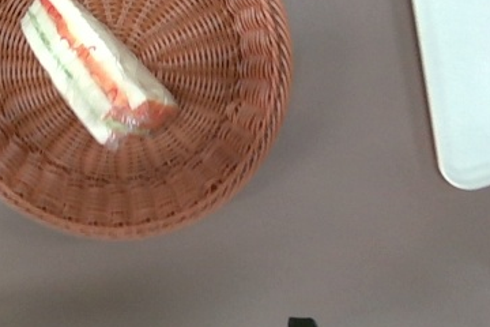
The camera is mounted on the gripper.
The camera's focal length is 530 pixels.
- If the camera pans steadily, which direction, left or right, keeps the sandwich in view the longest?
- Left
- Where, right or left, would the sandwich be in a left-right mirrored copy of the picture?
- Right
